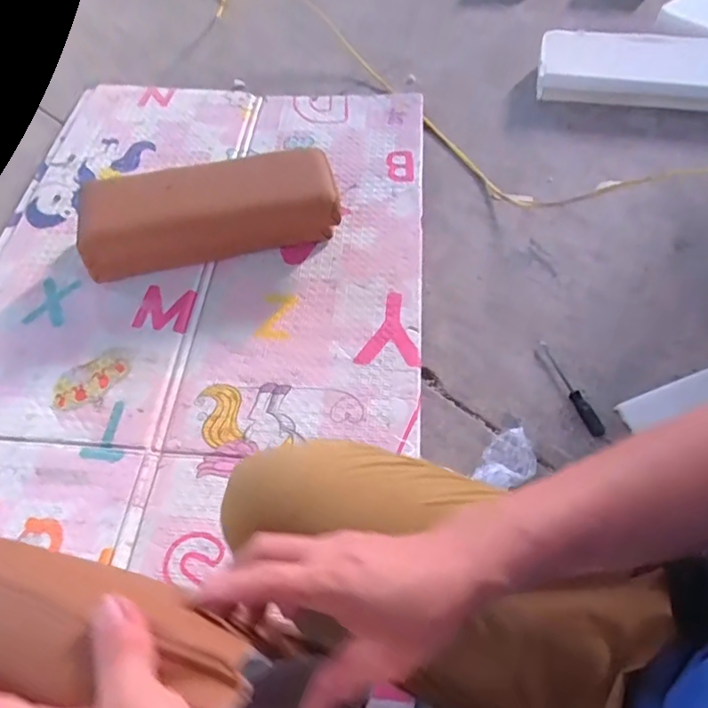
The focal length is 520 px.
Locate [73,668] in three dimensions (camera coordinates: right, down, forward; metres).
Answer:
(-0.126, 0.141, 0.233)

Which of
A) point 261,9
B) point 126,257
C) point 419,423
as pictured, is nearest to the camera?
point 419,423

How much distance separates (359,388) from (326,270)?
0.242 meters

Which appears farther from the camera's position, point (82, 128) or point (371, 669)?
point (82, 128)

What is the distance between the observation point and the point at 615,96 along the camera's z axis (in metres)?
1.093

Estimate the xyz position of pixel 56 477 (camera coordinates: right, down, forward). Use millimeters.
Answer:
(-416, 172, 729)

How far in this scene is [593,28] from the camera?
1.124 metres

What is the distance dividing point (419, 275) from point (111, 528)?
0.618 meters

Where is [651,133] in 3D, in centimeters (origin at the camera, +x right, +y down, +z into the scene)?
(61.3, -45.4, 107.3)

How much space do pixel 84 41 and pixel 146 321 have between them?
42.41 inches

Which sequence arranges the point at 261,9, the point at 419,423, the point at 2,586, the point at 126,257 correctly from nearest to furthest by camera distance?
the point at 2,586, the point at 419,423, the point at 126,257, the point at 261,9

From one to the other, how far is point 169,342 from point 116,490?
24.6cm

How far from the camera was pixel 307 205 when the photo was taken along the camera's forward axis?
0.888 m

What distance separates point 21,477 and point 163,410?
8.10 inches

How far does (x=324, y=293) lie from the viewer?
2.951 ft

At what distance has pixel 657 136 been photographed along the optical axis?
107.1 centimetres

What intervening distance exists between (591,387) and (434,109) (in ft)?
2.638

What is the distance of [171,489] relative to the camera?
28.47 inches

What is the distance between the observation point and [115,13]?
1.412m

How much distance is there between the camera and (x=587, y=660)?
32.7cm

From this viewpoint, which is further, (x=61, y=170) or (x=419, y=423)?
(x=61, y=170)

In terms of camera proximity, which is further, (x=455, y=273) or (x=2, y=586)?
(x=455, y=273)

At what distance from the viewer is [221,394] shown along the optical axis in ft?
2.630
